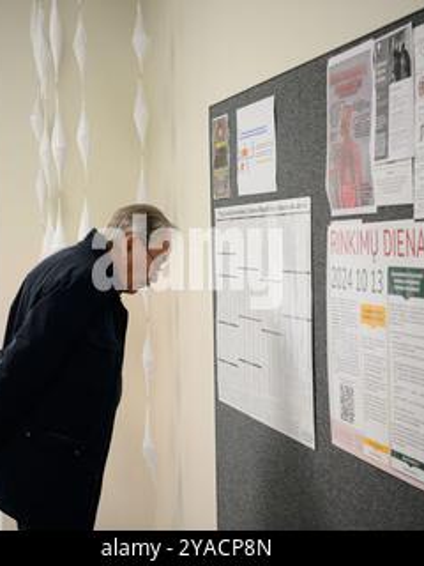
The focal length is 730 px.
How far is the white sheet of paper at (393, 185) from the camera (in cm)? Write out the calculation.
Endpoints: (393, 160), (393, 206)
True size ≈ 8.4 cm
Apparent size = 206 − 160 = 46 px
Distance from the camera = focal length × true size / apparent size = 730 × 8.4 / 46 = 133.3 cm
